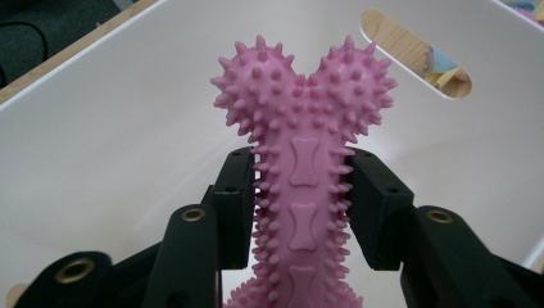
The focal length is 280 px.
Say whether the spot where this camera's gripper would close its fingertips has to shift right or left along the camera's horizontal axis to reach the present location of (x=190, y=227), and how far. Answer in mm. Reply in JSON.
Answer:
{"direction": "left", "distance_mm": 28}

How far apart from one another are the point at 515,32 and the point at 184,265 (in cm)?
16.3

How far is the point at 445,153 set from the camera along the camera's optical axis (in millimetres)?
199

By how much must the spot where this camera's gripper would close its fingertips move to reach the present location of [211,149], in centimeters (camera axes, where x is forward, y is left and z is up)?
(14.3, 6.6, 1.2)

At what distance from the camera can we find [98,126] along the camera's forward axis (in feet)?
0.53

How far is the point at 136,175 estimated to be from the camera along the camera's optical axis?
8.44 inches

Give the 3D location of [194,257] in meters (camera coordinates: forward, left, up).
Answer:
(0.055, 0.015, -0.020)

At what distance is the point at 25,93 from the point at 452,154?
24.7cm

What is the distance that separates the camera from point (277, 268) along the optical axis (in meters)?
0.08

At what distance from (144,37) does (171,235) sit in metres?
0.12

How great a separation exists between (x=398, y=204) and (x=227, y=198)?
0.146ft

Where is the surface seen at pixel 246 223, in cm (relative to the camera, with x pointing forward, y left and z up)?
(7.8, 0.7, -1.9)

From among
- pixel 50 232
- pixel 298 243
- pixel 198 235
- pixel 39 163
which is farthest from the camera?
pixel 50 232

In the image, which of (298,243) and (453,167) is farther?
(453,167)

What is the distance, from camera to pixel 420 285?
6.4 centimetres

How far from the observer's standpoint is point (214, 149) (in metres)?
0.26

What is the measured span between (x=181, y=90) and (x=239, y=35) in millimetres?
54

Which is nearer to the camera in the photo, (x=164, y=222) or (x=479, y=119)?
(x=479, y=119)

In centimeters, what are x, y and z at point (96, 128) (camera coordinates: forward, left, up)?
(16.1, 10.2, 1.5)

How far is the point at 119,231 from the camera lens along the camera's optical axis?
22.8cm

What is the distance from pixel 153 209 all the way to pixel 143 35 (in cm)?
15.6

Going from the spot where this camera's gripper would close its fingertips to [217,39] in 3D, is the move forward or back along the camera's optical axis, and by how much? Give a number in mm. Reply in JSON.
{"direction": "forward", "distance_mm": 63}

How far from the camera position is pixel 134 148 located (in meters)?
0.19

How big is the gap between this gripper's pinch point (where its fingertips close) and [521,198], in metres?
0.10

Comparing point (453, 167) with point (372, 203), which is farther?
point (453, 167)

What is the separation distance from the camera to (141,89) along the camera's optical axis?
6.48 inches

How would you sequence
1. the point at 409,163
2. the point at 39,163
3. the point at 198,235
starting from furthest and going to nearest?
the point at 409,163, the point at 39,163, the point at 198,235
